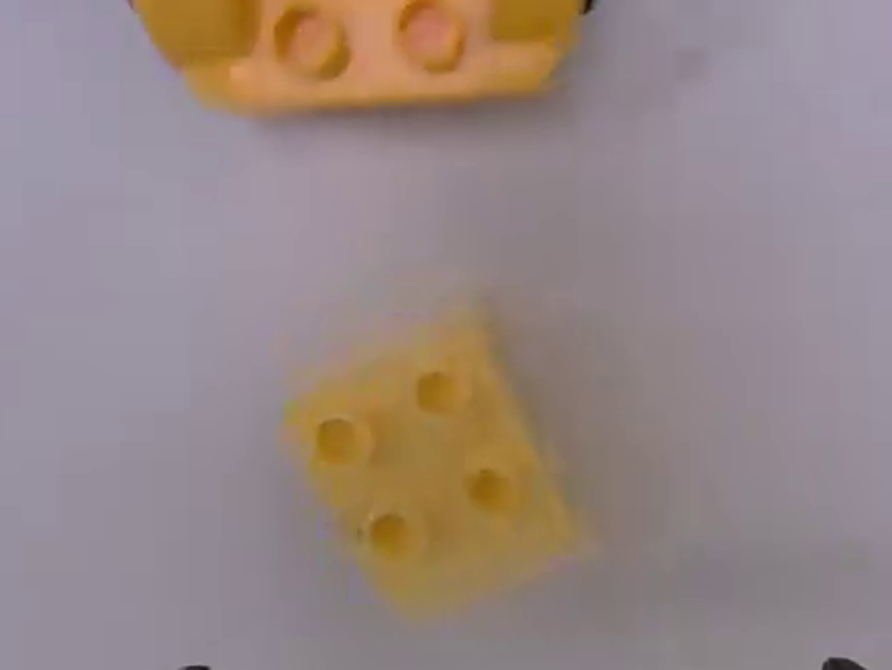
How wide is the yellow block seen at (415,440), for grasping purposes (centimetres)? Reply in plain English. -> Close to 3.1 centimetres.
